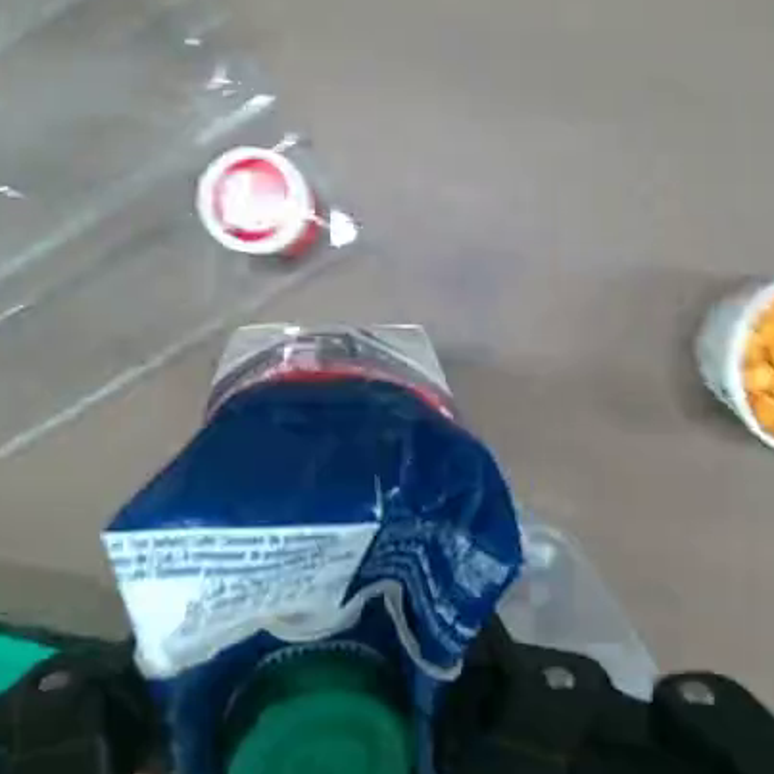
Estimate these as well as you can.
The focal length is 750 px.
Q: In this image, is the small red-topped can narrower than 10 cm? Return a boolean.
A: true
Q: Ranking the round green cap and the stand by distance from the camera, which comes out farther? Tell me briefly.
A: The stand is the farther one.
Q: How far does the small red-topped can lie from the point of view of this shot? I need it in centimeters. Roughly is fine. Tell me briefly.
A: About 39 cm.
